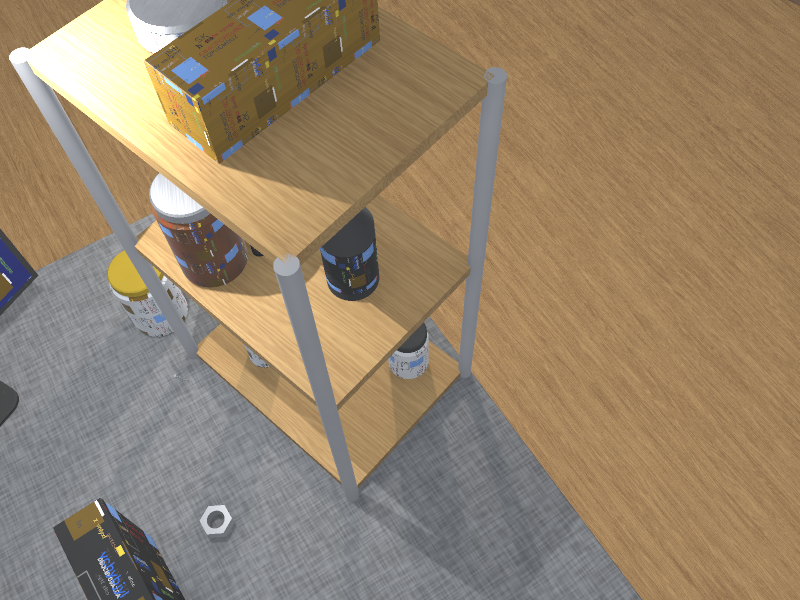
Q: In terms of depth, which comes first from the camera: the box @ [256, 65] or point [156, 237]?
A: The box @ [256, 65], by the look of it.
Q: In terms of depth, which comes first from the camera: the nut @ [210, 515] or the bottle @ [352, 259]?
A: The bottle, by the look of it.
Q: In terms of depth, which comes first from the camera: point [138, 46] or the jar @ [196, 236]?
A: Point [138, 46], by the look of it.
